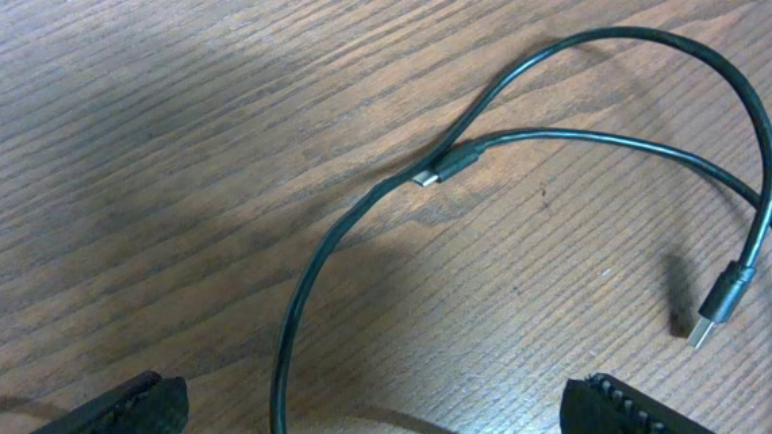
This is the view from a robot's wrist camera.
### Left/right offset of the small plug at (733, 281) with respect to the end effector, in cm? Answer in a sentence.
With respect to the gripper tips, the lateral displacement of the small plug at (733, 281) is 13.1 cm to the right.

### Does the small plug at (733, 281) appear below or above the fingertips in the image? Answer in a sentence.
The small plug at (733, 281) appears above the fingertips in the image.

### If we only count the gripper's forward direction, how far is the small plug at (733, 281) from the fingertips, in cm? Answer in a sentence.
Along the gripper's pointing direction, the small plug at (733, 281) lies ahead of the fingertips by 6.7 cm.

